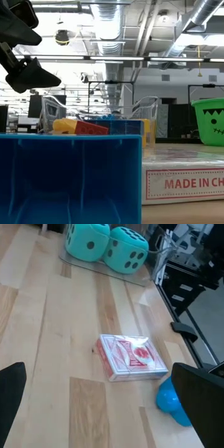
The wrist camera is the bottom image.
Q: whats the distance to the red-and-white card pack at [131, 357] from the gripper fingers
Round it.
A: 18 centimetres
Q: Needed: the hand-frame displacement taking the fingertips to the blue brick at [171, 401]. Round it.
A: Right by 10 centimetres, down by 10 centimetres, forward by 11 centimetres
